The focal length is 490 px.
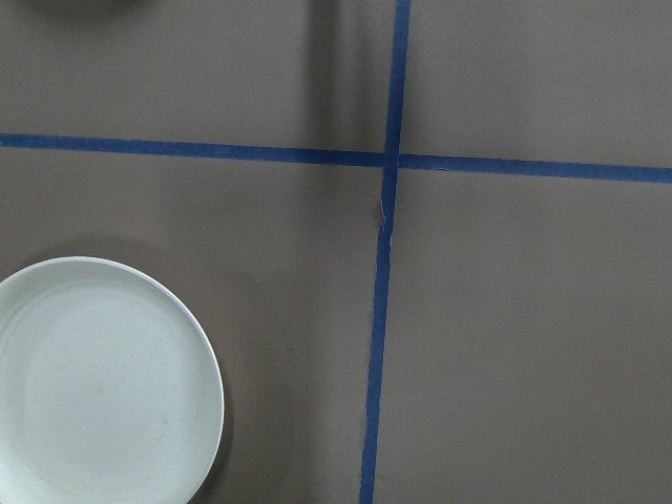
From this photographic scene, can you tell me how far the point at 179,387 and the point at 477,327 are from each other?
0.22m

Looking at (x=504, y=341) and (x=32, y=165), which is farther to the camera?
(x=32, y=165)

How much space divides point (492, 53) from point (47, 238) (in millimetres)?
348

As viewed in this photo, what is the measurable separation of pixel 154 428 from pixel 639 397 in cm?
34.5

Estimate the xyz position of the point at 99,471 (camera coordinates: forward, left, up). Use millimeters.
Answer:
(365, 179, -167)

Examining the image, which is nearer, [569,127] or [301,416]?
[569,127]

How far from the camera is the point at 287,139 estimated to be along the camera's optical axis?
1.125 feet

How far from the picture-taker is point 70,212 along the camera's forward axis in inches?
14.18

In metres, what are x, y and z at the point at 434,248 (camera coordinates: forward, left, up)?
(0.338, -0.067, 0.001)

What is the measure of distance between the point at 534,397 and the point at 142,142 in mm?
333

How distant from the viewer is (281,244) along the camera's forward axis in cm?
34.7

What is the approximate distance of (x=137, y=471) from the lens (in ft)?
1.18

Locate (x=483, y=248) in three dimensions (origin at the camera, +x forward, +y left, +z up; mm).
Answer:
(336, -101, 1)

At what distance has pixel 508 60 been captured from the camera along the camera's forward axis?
328mm

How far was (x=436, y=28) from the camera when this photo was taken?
0.33 meters

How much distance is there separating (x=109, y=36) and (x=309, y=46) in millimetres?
145

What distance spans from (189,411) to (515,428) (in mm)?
233

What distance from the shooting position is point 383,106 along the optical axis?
33.6cm

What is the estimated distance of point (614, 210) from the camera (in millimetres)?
328

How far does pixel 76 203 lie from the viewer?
1.178 feet

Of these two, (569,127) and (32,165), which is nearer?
(569,127)
